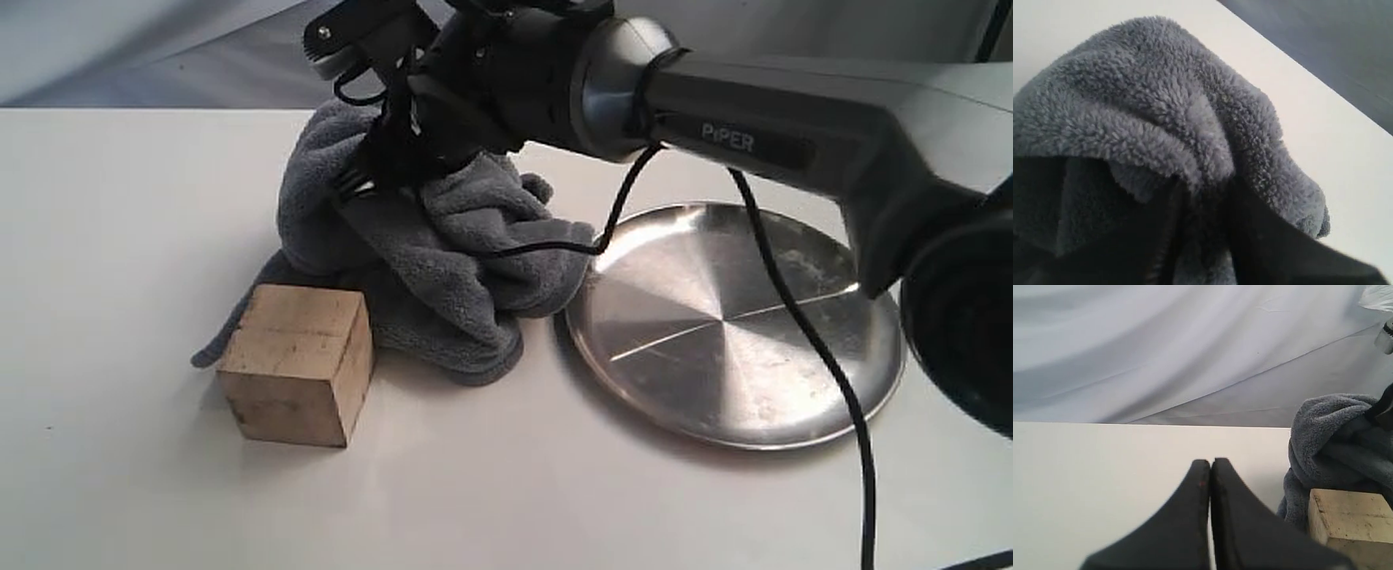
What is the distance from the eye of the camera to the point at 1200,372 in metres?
0.733

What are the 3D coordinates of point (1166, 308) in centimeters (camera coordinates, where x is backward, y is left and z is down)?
(-64.7, 7.6, -24.4)

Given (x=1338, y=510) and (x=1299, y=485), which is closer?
(x=1338, y=510)

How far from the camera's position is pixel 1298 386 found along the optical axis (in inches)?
30.68

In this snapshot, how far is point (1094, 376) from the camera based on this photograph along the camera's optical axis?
705 mm

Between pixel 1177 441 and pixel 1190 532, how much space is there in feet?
1.203

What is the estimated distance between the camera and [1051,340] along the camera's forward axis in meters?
0.653

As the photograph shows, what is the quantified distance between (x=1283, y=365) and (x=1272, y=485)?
1.522ft

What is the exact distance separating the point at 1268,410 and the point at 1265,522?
75.6cm

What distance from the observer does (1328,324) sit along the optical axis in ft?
2.303

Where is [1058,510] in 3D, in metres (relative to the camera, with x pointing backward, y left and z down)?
(-0.335, 0.146, 0.084)

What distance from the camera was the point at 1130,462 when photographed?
39.6cm

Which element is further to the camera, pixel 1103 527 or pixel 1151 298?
pixel 1151 298

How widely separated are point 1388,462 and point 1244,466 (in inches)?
6.43

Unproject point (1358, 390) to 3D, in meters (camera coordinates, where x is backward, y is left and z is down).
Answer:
(-0.794, -0.390, -0.093)

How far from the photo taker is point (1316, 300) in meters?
0.673

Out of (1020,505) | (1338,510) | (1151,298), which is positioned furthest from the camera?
(1151,298)

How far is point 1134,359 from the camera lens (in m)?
0.697

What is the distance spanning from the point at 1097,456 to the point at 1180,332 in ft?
1.218

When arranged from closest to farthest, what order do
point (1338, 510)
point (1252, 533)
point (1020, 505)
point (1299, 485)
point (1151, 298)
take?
point (1252, 533) → point (1338, 510) → point (1299, 485) → point (1020, 505) → point (1151, 298)

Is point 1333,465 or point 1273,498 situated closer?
point 1333,465

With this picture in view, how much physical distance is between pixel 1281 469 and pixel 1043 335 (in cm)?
54.9

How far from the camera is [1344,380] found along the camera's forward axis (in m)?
0.782
